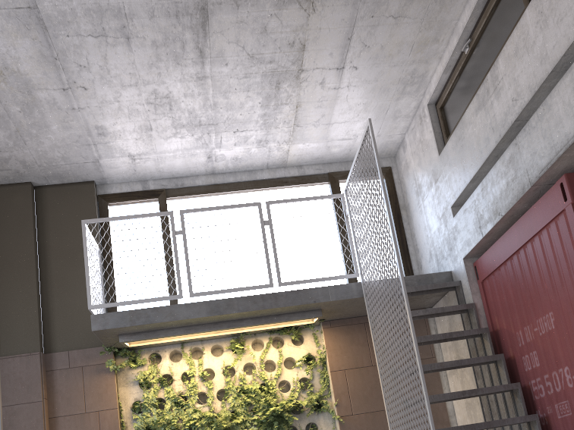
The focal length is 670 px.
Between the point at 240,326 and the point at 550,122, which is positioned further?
the point at 240,326

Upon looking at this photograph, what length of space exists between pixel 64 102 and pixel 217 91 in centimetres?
142

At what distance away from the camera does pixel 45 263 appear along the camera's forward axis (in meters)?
7.48

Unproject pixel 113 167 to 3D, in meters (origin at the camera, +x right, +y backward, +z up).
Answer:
(-1.95, -7.71, 0.52)

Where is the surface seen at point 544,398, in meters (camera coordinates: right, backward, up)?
(2.13, -5.30, -1.51)

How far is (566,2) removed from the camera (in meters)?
4.47

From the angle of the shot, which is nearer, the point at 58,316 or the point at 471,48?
the point at 471,48

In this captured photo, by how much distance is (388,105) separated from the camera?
7359 mm

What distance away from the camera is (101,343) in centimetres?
716

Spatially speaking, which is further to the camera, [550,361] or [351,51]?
[351,51]

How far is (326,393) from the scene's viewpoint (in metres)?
7.23

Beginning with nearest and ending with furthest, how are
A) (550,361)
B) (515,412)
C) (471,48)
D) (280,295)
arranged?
(550,361)
(515,412)
(471,48)
(280,295)

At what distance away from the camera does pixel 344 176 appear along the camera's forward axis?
8332mm

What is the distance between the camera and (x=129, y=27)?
5.70 meters

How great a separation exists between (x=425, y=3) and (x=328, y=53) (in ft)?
3.17

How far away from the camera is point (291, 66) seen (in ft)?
21.3

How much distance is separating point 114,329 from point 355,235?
2547mm

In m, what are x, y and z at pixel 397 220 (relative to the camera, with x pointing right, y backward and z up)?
(1.35, -8.15, -0.07)

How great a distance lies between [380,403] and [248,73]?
12.0 feet

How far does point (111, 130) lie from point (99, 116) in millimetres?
273

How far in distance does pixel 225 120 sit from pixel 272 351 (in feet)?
8.37

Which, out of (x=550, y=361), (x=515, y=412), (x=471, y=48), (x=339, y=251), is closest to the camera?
(x=550, y=361)

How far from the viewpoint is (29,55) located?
583 centimetres
